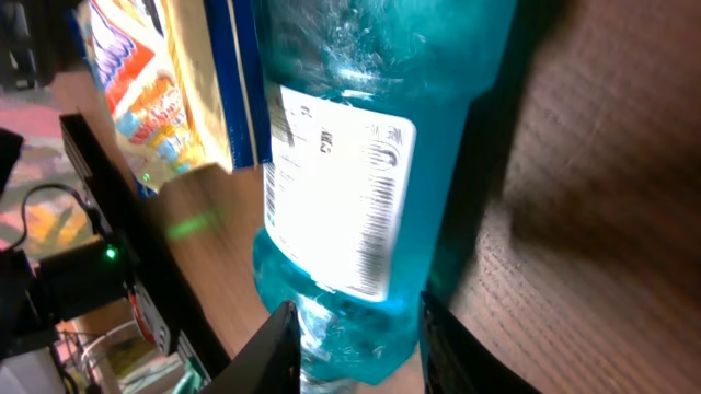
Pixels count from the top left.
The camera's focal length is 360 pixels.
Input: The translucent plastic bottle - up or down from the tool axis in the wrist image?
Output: Direction: up.
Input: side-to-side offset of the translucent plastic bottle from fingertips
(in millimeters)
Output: Maybe 7 millimeters right.
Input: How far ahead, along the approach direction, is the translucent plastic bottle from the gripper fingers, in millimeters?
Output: Approximately 11 millimeters.
